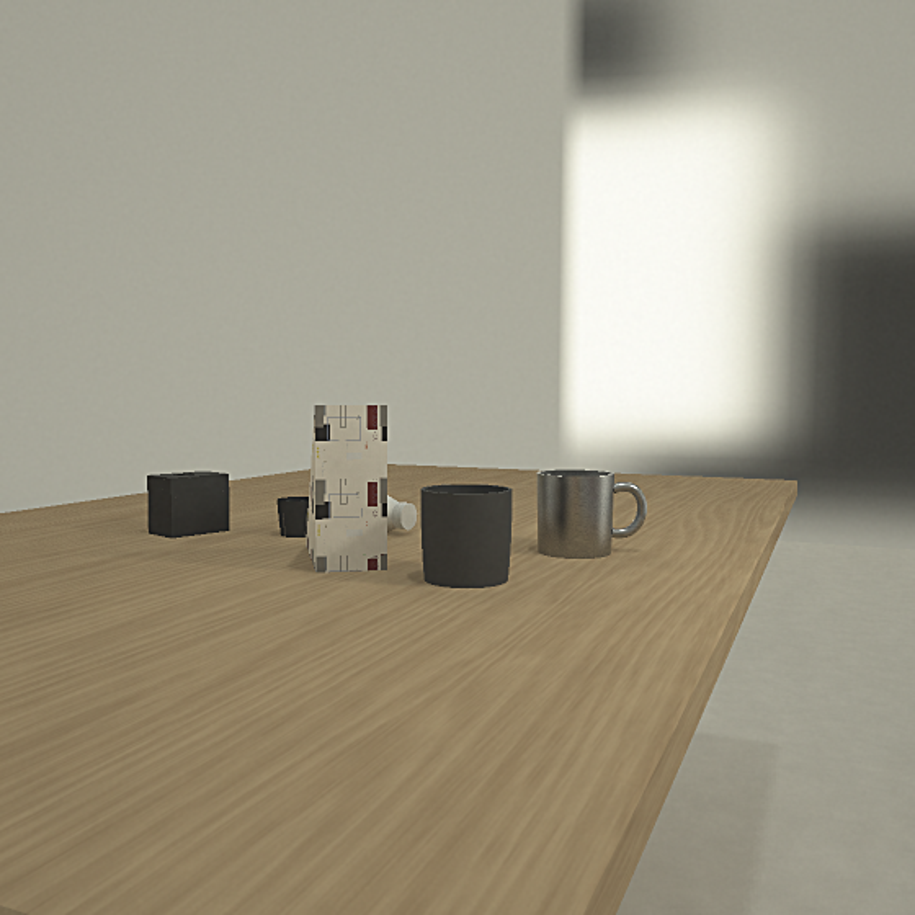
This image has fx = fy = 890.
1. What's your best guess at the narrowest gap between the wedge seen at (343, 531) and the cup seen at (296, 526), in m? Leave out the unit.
0.051
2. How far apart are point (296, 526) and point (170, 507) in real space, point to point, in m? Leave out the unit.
0.138
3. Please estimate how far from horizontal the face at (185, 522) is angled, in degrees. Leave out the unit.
90
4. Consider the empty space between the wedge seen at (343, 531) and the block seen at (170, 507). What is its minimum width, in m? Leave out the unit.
0.140
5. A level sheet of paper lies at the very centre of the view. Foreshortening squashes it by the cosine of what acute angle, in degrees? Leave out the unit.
86
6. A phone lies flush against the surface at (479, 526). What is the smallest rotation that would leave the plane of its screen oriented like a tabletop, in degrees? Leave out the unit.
89
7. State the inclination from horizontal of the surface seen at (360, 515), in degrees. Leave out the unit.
90
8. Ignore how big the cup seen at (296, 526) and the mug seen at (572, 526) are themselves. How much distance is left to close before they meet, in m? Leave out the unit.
0.254
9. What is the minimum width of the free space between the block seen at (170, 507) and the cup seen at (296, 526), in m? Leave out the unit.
0.065
